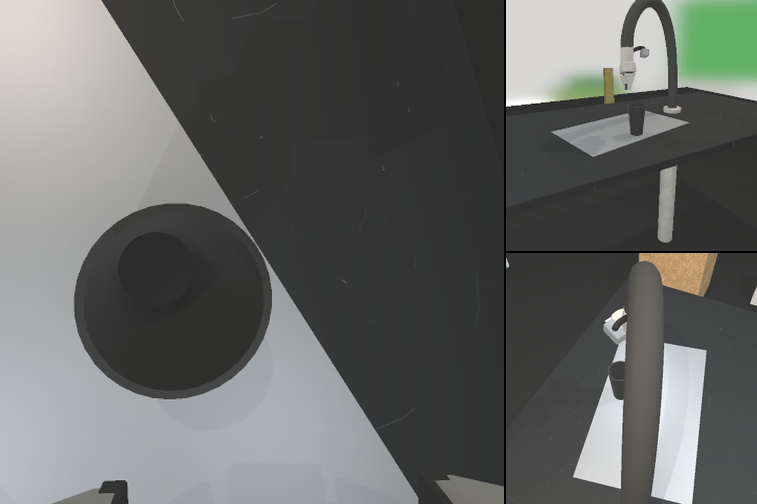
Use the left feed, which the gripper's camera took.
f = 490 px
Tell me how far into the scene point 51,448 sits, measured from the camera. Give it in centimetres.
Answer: 26.8 centimetres
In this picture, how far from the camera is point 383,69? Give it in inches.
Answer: 11.9 inches
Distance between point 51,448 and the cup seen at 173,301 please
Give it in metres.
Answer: 0.104 metres
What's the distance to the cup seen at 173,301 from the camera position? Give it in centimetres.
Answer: 27.5 centimetres
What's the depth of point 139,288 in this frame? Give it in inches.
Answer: 10.6 inches
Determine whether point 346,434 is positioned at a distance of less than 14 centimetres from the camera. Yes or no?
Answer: no
